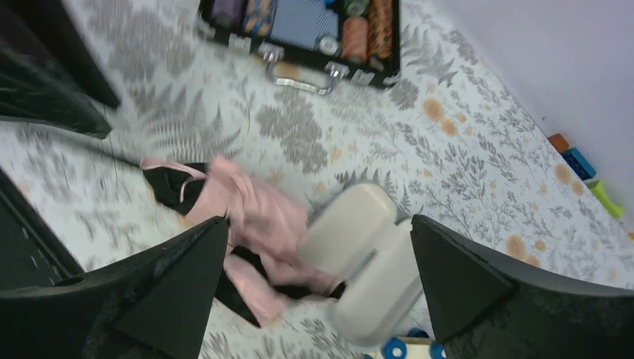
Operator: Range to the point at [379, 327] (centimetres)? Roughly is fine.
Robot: 40 cm.
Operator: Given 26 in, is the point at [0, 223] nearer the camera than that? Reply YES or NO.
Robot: YES.
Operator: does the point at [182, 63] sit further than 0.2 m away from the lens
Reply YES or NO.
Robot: YES.
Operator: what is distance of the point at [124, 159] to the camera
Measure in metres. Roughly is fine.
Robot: 0.38 m.
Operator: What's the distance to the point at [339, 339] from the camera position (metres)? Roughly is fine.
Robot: 0.40 m.
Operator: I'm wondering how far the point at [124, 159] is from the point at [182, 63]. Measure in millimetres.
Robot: 150 mm.
